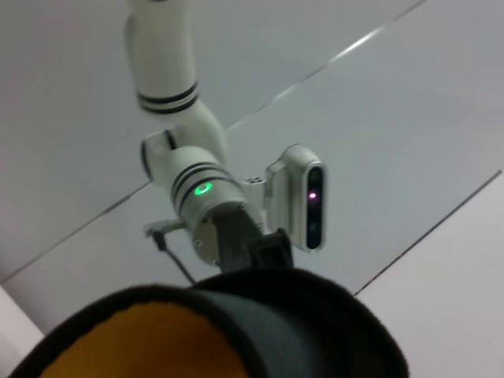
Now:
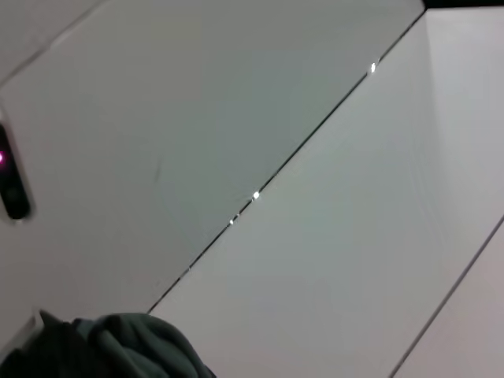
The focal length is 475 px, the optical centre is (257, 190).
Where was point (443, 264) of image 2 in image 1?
out of view
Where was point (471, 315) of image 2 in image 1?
out of view
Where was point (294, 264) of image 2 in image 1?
[428, 334]
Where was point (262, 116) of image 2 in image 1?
[403, 193]
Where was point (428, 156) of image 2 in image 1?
out of view
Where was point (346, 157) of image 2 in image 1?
[482, 240]
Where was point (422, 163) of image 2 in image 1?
out of view
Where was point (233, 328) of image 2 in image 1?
out of view
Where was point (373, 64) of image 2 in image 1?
out of view
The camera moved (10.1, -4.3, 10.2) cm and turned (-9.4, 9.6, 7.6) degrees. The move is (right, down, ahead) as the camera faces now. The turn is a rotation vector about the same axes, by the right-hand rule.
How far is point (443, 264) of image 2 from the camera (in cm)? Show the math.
Same point in image 1: out of view, so can't triangulate
Depth ≈ 60.8 cm
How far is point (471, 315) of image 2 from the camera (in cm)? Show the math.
Same point in image 1: out of view, so can't triangulate
Depth ≈ 55.3 cm
